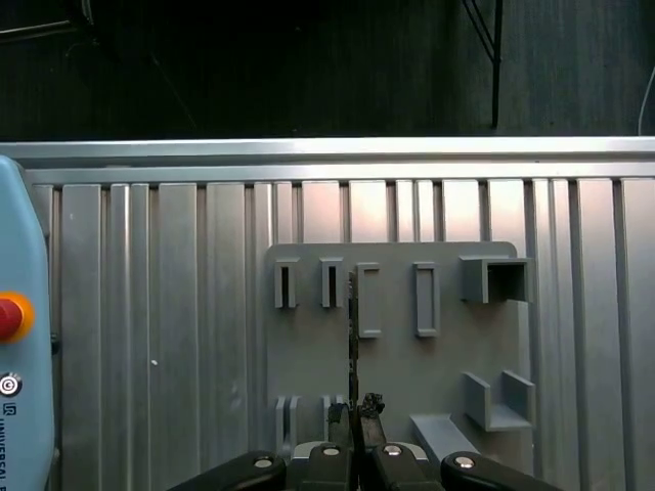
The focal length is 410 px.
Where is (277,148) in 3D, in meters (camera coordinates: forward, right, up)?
(0.341, -0.040, 0.086)

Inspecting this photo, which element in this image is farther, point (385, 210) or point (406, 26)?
point (406, 26)

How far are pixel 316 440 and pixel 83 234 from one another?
0.834 feet

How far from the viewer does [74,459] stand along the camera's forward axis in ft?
1.073

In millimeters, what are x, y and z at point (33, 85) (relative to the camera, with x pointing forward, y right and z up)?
(1189, -868, 491)

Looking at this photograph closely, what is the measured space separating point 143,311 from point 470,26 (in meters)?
1.295

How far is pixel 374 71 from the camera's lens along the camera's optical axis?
1207 millimetres

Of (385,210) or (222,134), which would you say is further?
(222,134)

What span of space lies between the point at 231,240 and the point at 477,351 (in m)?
0.222

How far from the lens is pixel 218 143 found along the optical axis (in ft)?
1.120

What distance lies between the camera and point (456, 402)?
33.0 centimetres

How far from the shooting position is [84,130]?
118.1 centimetres

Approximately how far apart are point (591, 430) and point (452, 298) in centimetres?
16.4

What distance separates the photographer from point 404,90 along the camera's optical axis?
120.5cm

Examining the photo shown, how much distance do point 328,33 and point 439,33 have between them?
338 millimetres

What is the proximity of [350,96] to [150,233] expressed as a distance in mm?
994

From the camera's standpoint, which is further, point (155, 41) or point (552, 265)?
point (155, 41)

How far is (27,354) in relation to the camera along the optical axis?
0.295 m

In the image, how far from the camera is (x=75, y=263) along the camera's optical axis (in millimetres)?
330

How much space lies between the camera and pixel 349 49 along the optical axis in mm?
1210

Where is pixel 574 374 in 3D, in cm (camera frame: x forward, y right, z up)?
(34.1, 21.1, -10.5)
